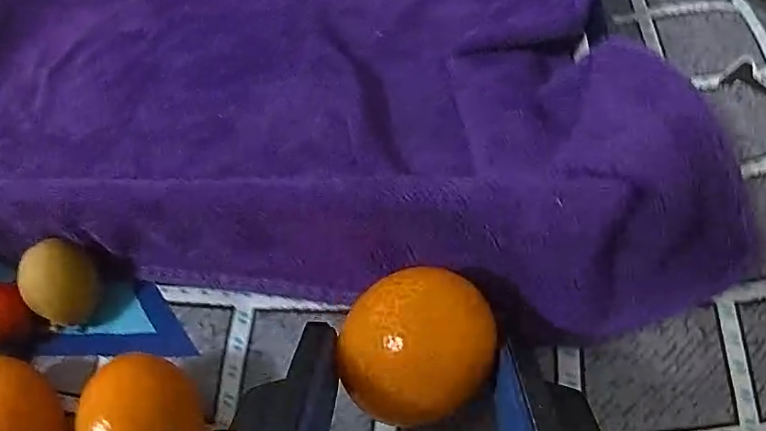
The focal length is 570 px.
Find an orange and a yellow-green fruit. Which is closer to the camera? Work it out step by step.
Orange: pixel (415, 347), depth: about 10.1 cm
Yellow-green fruit: pixel (59, 281), depth: about 14.0 cm
Comparison: 10.1 < 14.0
Closer: orange
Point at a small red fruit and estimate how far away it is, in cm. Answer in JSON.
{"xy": [2, 318], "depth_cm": 14.0}
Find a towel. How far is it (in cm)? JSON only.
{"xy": [309, 85], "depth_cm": 19.4}
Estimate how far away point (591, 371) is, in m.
0.124
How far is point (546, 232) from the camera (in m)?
0.116
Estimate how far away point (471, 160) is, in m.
0.161
